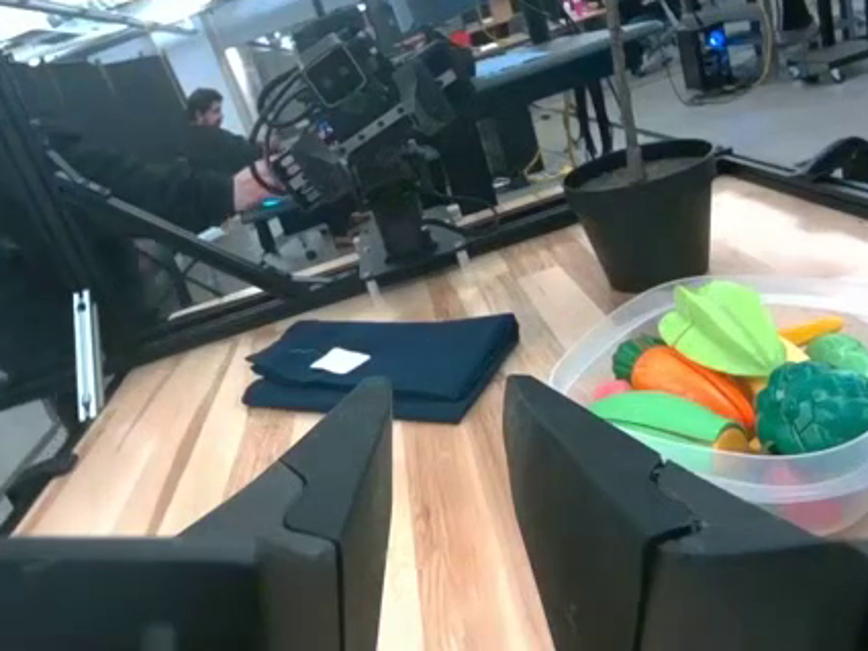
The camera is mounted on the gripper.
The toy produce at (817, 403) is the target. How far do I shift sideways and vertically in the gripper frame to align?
right: 0.165 meters, down: 0.083 meters
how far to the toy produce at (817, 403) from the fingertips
approx 0.233 meters
